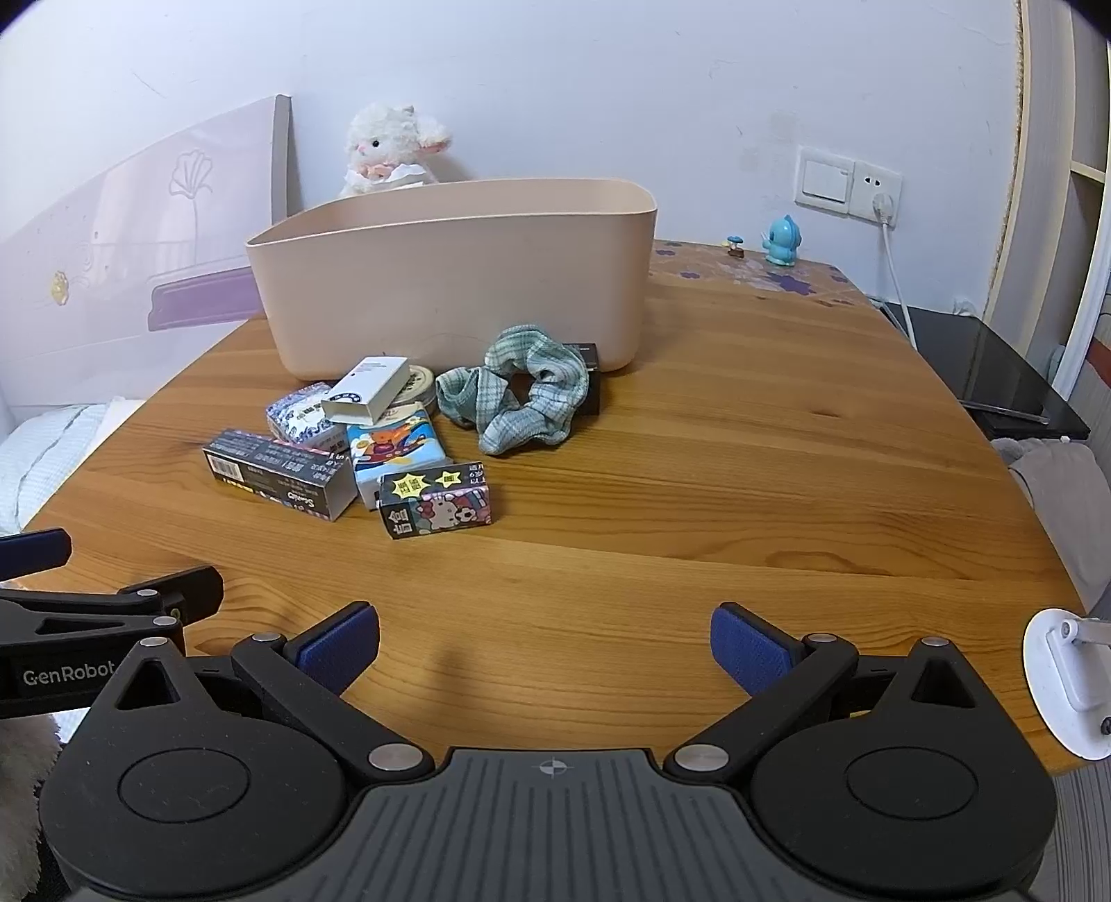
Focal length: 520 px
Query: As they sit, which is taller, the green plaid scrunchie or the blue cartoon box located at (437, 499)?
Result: It's the green plaid scrunchie.
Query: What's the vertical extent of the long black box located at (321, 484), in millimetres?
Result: Its top is 23 mm up.
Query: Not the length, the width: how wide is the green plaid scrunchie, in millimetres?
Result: Roughly 71 mm.
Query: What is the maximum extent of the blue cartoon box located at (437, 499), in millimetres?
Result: I'd put the blue cartoon box located at (437, 499) at 51 mm.
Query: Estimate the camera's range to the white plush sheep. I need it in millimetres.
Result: Close to 554 mm.
